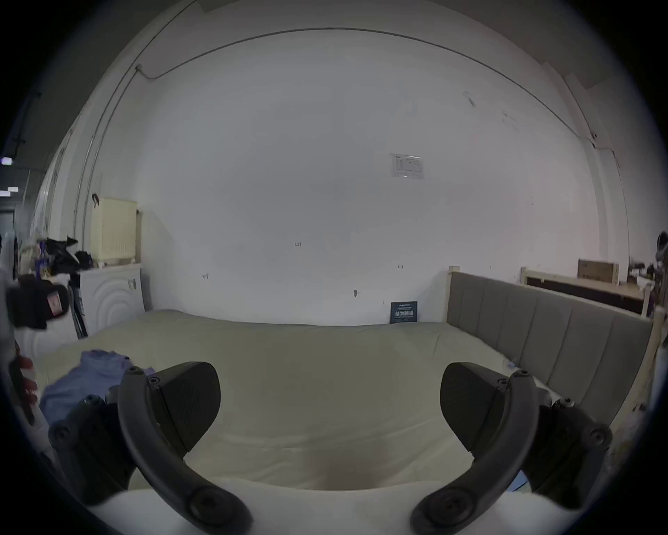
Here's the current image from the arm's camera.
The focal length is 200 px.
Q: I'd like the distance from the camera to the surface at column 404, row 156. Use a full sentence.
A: Measured from the camera, the surface at column 404, row 156 is 42.9 inches away.
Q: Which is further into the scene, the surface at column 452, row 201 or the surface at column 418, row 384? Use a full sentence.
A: Between the surface at column 452, row 201 and the surface at column 418, row 384, the greater distance from the camera belongs to the surface at column 452, row 201.
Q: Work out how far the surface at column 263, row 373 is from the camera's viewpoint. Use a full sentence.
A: Along the camera's viewing axis, the surface at column 263, row 373 is 23.4 inches out.
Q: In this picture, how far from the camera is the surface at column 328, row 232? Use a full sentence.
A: The range from the camera to the surface at column 328, row 232 is 44.2 inches.
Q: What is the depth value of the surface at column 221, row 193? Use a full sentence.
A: Seen from the camera, the surface at column 221, row 193 lies at a depth of 43.2 inches.
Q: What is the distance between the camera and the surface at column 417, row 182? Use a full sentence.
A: Measured from the camera, the surface at column 417, row 182 is 43.5 inches away.
